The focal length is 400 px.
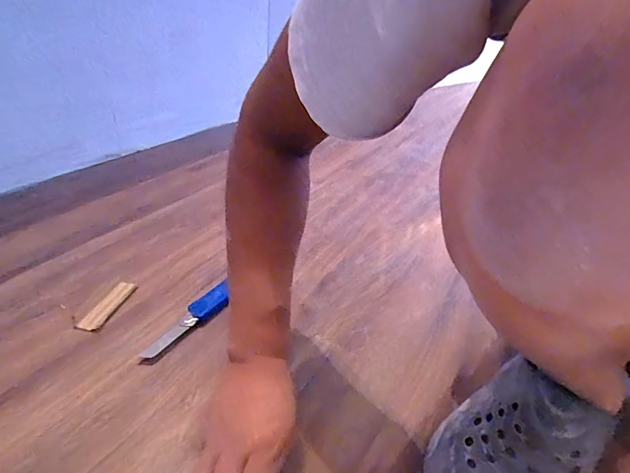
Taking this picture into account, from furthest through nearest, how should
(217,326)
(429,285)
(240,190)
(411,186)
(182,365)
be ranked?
(411,186)
(429,285)
(217,326)
(182,365)
(240,190)

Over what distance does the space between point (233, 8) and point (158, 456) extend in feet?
2.755

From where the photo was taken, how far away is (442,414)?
1.523 ft

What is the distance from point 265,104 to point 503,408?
37.9 centimetres

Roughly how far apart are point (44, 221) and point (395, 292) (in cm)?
60.7

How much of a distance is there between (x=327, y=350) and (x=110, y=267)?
0.353 meters

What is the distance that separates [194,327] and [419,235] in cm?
46.5

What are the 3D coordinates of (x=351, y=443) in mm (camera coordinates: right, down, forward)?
(39, 220, 429)

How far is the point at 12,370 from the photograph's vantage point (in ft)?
1.493

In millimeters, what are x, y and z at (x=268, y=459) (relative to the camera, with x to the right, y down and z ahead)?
(-39, 186, 336)

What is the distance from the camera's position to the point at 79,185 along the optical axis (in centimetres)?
84.8

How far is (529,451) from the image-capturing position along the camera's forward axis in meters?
0.362

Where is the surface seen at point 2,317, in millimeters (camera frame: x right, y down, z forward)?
(-408, 106, 525)

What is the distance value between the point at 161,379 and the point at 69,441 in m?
0.103

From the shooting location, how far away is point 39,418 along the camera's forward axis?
1.364 feet

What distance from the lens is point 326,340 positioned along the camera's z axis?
54.7cm

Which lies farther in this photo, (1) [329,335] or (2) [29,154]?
(2) [29,154]

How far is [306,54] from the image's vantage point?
281mm

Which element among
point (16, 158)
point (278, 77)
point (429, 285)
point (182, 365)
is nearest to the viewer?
point (278, 77)

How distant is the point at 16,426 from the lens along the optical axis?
0.407m

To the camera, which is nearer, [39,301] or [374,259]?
[39,301]

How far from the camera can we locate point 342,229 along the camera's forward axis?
781mm

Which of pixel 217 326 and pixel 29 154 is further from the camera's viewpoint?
pixel 29 154
